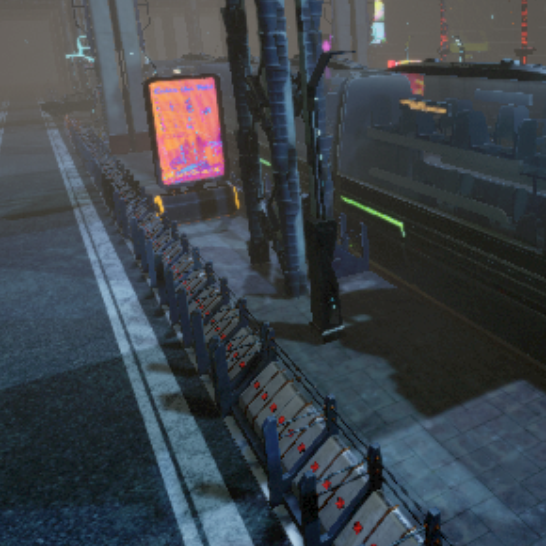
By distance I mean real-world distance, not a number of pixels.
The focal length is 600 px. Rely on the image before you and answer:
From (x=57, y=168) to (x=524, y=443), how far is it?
96.1ft

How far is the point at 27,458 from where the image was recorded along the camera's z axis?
1047 cm

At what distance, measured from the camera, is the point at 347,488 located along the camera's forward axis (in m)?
7.74

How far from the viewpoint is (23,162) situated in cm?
3545

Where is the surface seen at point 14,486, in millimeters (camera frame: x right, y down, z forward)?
(-3433, 2863, 9906)

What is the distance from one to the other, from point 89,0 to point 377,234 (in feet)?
80.3

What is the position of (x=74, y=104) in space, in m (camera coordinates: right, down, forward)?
(-14.71, -13.25, 48.91)

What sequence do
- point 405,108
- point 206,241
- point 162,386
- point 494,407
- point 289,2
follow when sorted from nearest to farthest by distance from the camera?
point 494,407 → point 162,386 → point 405,108 → point 206,241 → point 289,2

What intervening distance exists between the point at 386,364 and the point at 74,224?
1467cm

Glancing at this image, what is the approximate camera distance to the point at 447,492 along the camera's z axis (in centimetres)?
820

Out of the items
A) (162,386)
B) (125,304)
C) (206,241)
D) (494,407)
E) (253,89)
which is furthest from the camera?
(206,241)

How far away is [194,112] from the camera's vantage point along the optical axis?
31.0 meters

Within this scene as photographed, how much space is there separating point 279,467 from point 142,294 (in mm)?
8491

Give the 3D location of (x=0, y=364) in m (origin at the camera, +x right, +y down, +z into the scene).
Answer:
(-5.06, 1.62, 13.48)

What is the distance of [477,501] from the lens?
7957mm

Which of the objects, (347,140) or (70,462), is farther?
(347,140)

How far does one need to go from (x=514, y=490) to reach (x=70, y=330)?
1004cm

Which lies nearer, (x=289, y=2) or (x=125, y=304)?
(x=125, y=304)

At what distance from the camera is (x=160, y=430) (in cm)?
1057

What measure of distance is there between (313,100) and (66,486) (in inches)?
276

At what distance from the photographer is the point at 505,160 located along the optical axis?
1017cm

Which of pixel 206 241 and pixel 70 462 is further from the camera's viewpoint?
pixel 206 241

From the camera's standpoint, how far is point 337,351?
1204 cm
